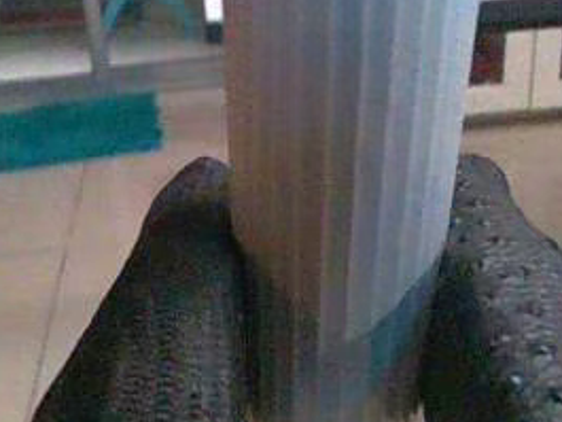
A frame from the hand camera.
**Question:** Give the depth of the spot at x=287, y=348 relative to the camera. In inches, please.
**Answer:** about 3.2 inches

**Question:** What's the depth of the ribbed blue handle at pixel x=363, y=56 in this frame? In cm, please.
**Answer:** about 6.4 centimetres

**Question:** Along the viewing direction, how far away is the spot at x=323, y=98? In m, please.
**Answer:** about 0.066 metres

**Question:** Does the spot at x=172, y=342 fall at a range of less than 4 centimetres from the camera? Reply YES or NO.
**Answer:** NO

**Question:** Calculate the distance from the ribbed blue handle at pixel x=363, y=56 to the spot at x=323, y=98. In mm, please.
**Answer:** about 5 millimetres

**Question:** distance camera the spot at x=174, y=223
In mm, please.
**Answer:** about 84 millimetres

